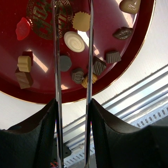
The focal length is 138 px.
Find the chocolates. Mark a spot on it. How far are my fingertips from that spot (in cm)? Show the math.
Where the fingertips would meet: pixel (73, 101), depth: about 14.9 cm
Chocolates: pixel (74, 41), depth: about 21.7 cm
Forward = object depth - fingertip depth = 21.7 - 14.9 = 6.8 cm
Right of the fingertips: about 0.0 cm
Down from the fingertips: about -8.6 cm
Straight-line distance = sqrt(forward^2 + right^2 + down^2) = sqrt(6.8^2 + 0.0^2 + (-8.6)^2) = 11.0 cm
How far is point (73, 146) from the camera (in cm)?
36.1
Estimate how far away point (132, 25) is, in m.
0.223
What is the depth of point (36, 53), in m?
0.235
